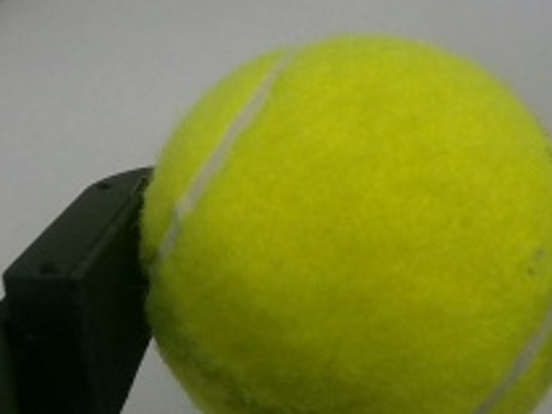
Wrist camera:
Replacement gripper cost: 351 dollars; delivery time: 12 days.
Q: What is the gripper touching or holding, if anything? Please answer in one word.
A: Ball
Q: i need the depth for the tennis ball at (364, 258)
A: 7.0 cm
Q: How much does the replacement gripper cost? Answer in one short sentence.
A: The replacement gripper costs 351 dollars.
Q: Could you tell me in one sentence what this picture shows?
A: A fuzzy yellow-green ball with pale curved seams is seen close up beside a black gripper finger, against a plain grey background.
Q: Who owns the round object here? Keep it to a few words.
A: Can't tell from the photo.
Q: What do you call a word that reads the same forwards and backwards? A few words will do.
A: A palindrome.
